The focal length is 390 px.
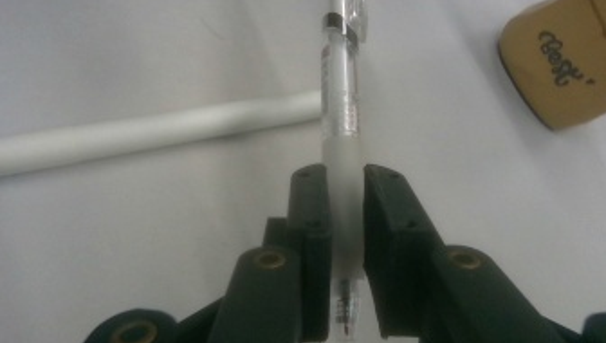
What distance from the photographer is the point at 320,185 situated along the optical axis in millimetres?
88

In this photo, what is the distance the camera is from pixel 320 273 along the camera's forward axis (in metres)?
0.068

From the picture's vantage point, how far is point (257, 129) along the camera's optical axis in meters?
0.165

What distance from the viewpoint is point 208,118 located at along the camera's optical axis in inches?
5.97

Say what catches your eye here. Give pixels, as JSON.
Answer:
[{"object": "clear pen", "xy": [341, 98]}]

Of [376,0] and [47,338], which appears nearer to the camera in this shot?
[47,338]

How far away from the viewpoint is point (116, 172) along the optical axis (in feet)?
0.465

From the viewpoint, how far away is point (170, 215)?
5.64 inches

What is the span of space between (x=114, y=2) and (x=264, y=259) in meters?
0.151

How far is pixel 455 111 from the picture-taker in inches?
8.55

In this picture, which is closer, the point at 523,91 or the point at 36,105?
the point at 36,105

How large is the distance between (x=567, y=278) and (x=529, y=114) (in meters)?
0.099

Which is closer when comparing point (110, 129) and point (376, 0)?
point (110, 129)

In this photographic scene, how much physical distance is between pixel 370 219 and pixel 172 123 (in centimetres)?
9.2

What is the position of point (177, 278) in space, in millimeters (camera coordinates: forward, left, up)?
(136, 43, -37)

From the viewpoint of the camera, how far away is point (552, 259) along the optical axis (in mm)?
203

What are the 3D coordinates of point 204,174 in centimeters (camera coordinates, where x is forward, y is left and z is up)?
(15.3, 3.8, -0.1)

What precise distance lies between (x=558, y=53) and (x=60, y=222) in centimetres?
24.9
